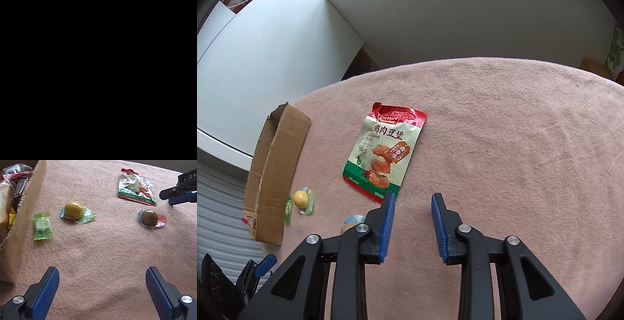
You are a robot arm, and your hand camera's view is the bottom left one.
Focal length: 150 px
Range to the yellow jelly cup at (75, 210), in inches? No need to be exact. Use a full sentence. The camera sees the yellow jelly cup at (75, 210) at a depth of 8 inches.
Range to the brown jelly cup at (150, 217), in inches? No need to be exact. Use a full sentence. The camera sees the brown jelly cup at (150, 217) at a depth of 9 inches.
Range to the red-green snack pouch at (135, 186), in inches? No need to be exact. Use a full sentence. The camera sees the red-green snack pouch at (135, 186) at a depth of 11 inches.
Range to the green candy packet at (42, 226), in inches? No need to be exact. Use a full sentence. The camera sees the green candy packet at (42, 226) at a depth of 7 inches.
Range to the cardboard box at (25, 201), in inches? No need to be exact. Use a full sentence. The camera sees the cardboard box at (25, 201) at a depth of 6 inches.
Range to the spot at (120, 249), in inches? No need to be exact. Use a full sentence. The camera sees the spot at (120, 249) at a depth of 8 inches.
